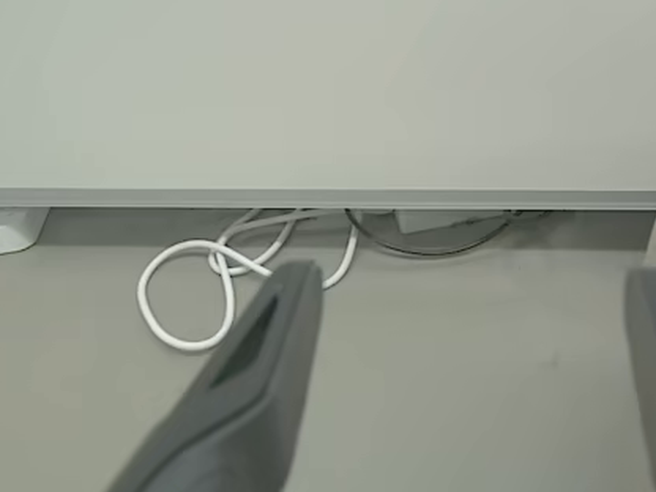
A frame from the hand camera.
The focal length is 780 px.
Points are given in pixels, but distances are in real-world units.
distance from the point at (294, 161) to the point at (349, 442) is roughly two hundred fifty-five millimetres
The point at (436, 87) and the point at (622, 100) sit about one hundred fifty-one millimetres from each other.
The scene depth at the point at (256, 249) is seven hundred seventy-eight millimetres.
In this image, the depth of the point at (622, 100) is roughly five hundred eighty-seven millimetres.
